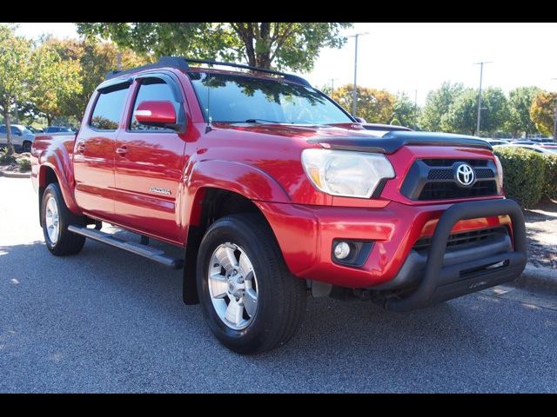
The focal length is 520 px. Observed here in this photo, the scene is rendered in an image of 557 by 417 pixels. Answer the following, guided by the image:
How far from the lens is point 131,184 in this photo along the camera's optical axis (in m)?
4.52

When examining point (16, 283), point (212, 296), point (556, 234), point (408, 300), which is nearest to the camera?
point (408, 300)

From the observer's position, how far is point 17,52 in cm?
1870

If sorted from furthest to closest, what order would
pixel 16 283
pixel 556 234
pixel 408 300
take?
pixel 556 234, pixel 16 283, pixel 408 300

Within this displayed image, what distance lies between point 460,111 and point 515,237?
222 feet

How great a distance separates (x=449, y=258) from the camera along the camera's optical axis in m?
3.03

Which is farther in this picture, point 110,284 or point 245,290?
point 110,284

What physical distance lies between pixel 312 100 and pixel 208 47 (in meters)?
4.27

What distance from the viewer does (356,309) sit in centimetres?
442

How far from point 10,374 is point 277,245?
180cm

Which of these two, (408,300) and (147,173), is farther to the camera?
(147,173)

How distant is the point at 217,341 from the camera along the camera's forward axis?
12.1 ft

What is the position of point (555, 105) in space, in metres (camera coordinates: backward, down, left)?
(-56.88, -11.38, -30.59)

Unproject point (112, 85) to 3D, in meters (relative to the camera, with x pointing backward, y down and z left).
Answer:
(-5.39, -1.29, 1.73)

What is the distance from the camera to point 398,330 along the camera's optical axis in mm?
3947

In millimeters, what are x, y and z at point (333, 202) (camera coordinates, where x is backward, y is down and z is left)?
(-2926, -32, -314)

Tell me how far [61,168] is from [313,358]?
3.94 metres

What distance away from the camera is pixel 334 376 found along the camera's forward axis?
3.16 metres

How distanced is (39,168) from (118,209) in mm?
2284

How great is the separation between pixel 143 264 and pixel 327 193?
353cm

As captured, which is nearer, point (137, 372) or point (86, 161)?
point (137, 372)

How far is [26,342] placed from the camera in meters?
3.64

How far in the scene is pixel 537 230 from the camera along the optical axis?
7.40 meters
